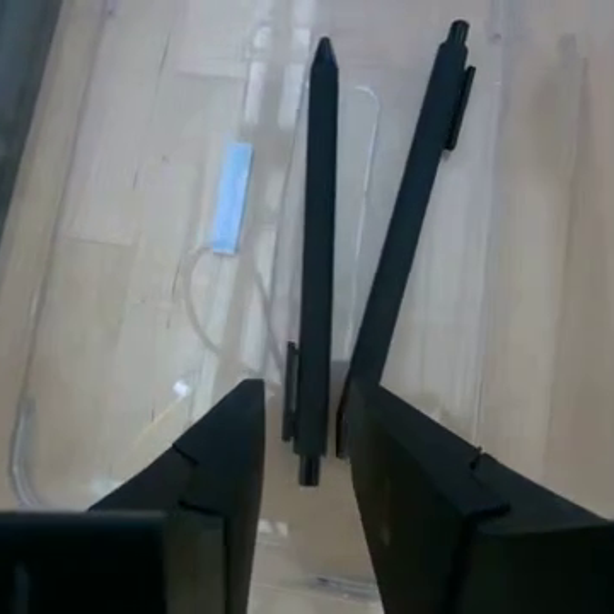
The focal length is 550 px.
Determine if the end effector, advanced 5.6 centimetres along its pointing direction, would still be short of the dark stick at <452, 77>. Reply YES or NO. YES
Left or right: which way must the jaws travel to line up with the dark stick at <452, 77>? Right
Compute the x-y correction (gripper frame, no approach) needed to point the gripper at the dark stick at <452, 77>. Right by 5.4 centimetres; up by 6.7 centimetres
